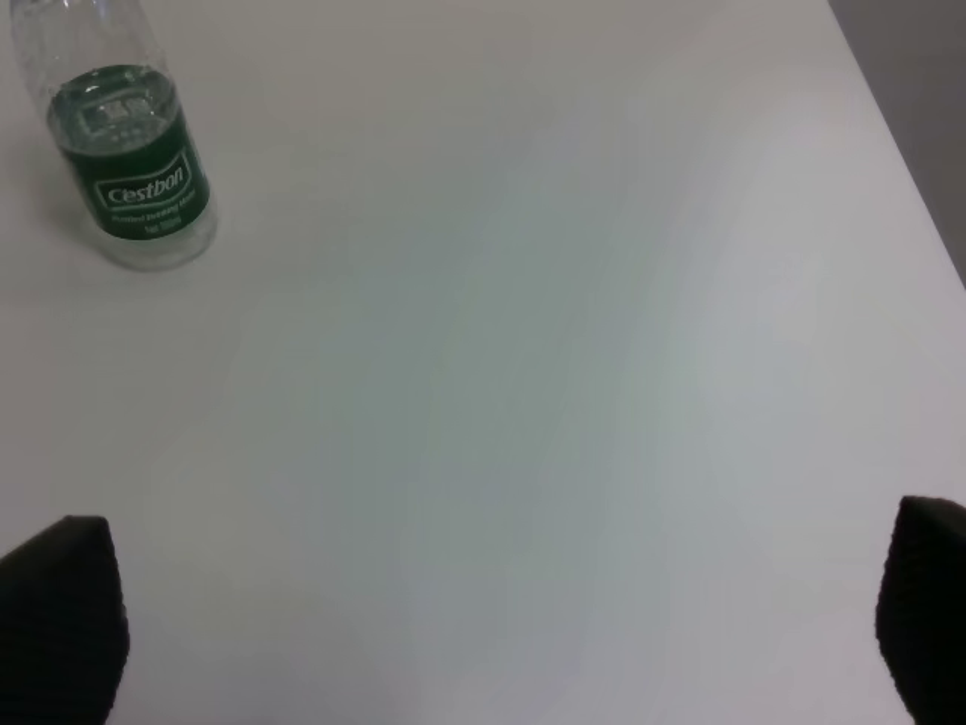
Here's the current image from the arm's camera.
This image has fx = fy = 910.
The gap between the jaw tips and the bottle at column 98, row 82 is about 0.293 meters.
